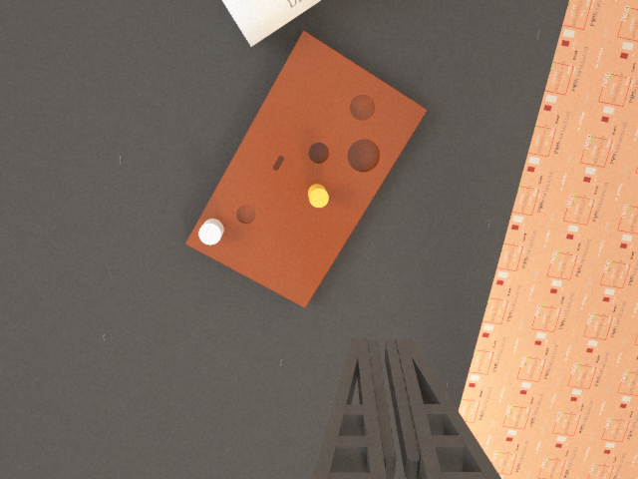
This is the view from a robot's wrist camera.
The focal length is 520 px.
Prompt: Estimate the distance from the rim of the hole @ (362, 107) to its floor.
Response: ~0.006 m

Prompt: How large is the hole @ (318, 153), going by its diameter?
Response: ~0.019 m

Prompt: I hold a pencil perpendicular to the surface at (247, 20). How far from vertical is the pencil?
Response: ~38 deg

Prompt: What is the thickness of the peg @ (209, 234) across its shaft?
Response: ~0.019 m

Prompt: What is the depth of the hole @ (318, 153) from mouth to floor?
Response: ~0.013 m

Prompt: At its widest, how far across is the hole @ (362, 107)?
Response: ~0.022 m

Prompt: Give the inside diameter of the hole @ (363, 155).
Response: ~0.030 m

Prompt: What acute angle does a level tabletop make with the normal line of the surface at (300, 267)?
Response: ~90 deg

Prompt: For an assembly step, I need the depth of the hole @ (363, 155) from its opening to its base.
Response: ~0.013 m

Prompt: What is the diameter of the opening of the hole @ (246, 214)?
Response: ~0.017 m

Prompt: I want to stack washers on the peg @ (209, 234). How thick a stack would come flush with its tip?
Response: ~0.021 m

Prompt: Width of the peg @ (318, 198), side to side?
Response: ~0.017 m

